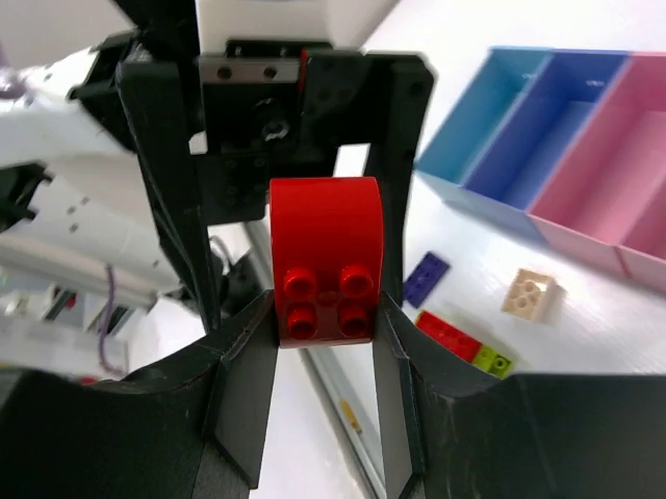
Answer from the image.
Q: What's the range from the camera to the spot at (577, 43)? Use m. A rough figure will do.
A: 0.47
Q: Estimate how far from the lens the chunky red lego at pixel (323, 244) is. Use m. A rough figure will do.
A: 0.12
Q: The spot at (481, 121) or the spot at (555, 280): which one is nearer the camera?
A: spot at (555, 280)
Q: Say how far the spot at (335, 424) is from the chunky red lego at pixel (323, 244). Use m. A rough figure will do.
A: 0.41
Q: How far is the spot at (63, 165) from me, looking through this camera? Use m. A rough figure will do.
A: 0.71
